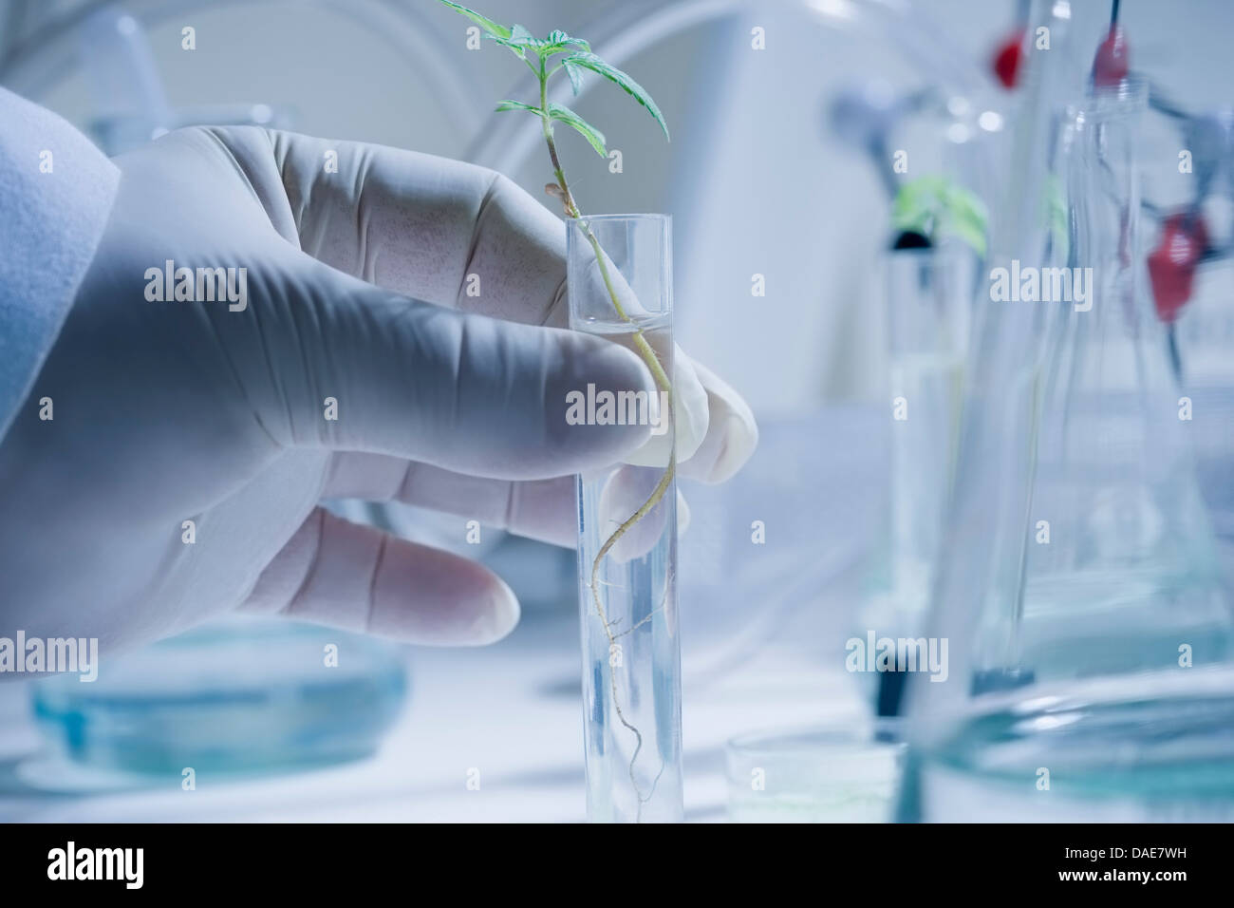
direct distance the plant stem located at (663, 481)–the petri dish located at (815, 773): 8.4 cm
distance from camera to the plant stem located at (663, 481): 35.1 cm
